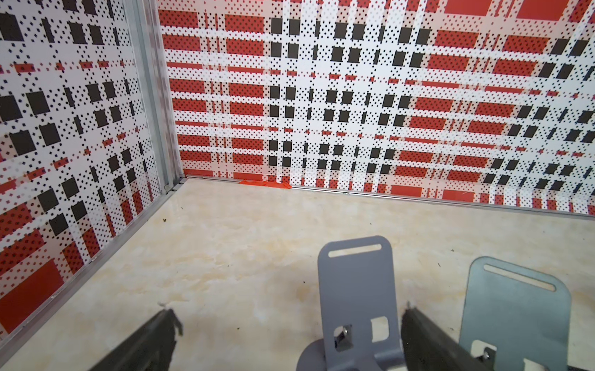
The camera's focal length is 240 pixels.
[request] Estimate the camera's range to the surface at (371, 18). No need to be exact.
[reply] Roughly 41 centimetres.
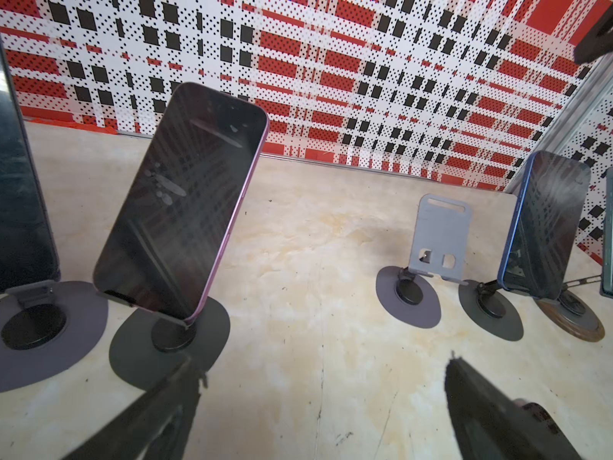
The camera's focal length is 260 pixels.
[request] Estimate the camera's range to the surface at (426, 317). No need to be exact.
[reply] Roughly 29 centimetres.
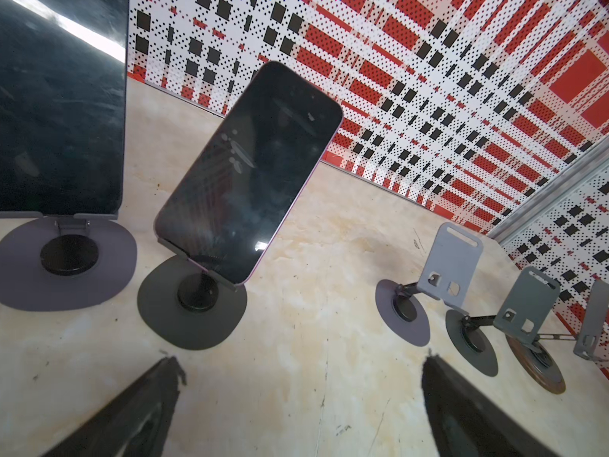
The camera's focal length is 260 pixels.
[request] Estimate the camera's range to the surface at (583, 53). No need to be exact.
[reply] Roughly 48 centimetres.
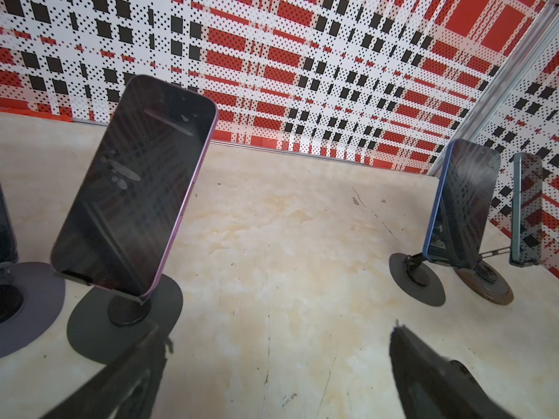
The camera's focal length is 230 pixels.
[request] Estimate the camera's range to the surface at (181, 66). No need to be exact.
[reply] Roughly 45 centimetres.
